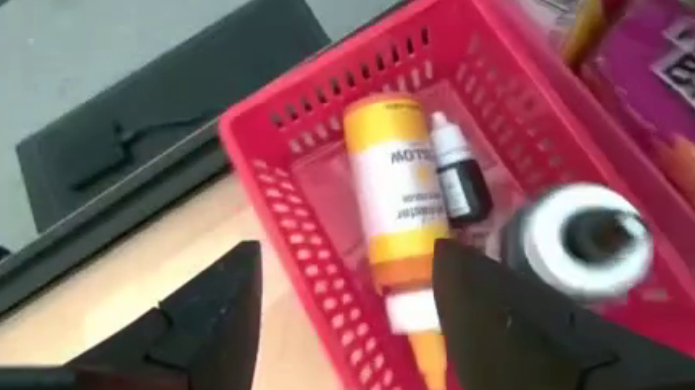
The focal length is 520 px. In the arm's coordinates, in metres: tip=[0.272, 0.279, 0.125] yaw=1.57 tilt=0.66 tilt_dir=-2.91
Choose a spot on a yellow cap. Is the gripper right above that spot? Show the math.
Yellow cap: pixel (426, 340)
Spot straight below the gripper: (372, 291)
Offset right in the image: about 0.020 m
Offset up in the image: about -0.020 m
Image right, in the arm's axes = (cos(yaw), sin(yaw)) = (cos(1.57), sin(1.57)) = (0.001, 1.000)
Image up, in the arm's axes = (-sin(yaw), cos(yaw)) = (-1.000, 0.001)
Move = offset right * image right + offset up * image up = 0.020 * (0.001, 1.000) + (-0.020) * (-1.000, 0.001) = (0.020, 0.020) m
New position = tip + move = (0.272, 0.279) + (0.020, 0.020) = (0.292, 0.299) m
Length of the move = sqrt(0.020^2 + 0.020^2) = 0.028 m
Lined up (within 0.02 m)? 0.028 >= 0.02, so no
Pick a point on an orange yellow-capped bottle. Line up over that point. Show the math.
Orange yellow-capped bottle: pixel (386, 128)
Spot straight below the gripper: (372, 291)
Offset right in the image: about 0.010 m
Offset up in the image: about 0.061 m
Image right, in the arm's axes = (cos(yaw), sin(yaw)) = (cos(1.57), sin(1.57)) = (0.001, 1.000)
Image up, in the arm's axes = (-sin(yaw), cos(yaw)) = (-1.000, 0.001)
Move = offset right * image right + offset up * image up = 0.010 * (0.001, 1.000) + 0.061 * (-1.000, 0.001) = (-0.061, 0.010) m
New position = tip + move = (0.272, 0.279) + (-0.061, 0.010) = (0.211, 0.289) m
Length of the move = sqrt((-0.061)^2 + 0.010^2) = 0.062 m
Lined up to begin with (within 0.02 m)? 0.062 >= 0.02, so no
